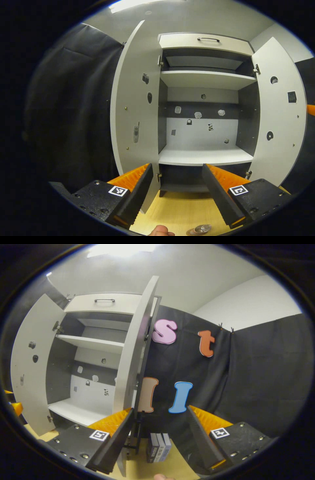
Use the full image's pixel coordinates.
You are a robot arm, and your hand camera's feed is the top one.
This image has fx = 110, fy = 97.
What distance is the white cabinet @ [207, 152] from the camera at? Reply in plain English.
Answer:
Seen from the camera, the white cabinet @ [207, 152] lies at a depth of 47.3 centimeters.
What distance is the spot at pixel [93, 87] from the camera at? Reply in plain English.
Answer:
Seen from the camera, the spot at pixel [93, 87] lies at a depth of 54.5 centimeters.
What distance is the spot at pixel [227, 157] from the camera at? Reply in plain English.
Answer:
Seen from the camera, the spot at pixel [227, 157] lies at a depth of 37.2 centimeters.
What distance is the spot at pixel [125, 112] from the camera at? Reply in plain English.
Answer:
Seen from the camera, the spot at pixel [125, 112] lies at a depth of 21.0 centimeters.
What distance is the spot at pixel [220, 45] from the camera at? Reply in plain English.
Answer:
Seen from the camera, the spot at pixel [220, 45] lies at a depth of 31.4 centimeters.
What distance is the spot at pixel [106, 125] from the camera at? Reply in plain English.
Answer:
Seen from the camera, the spot at pixel [106, 125] lies at a depth of 68.8 centimeters.
